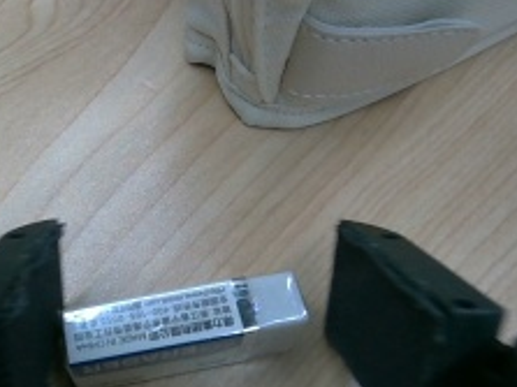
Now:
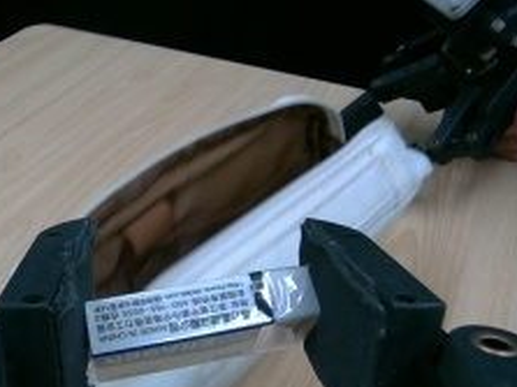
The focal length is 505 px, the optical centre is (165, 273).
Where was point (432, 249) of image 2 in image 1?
out of view
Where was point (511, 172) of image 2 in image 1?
out of view
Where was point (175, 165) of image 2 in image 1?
out of view
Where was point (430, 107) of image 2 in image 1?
out of view
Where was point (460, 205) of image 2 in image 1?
out of view
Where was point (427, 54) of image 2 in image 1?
out of view
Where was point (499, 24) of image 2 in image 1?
out of view
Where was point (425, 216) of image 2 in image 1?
out of view
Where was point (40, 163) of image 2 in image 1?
out of view
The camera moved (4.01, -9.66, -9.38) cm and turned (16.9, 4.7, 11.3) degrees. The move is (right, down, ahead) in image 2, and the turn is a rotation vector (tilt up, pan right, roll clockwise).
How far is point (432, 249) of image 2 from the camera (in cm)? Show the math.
Same point in image 1: out of view, so can't triangulate
Estimated depth ≈ 32.7 cm
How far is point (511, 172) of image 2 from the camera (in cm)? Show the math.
Same point in image 1: out of view, so can't triangulate
Estimated depth ≈ 37.9 cm
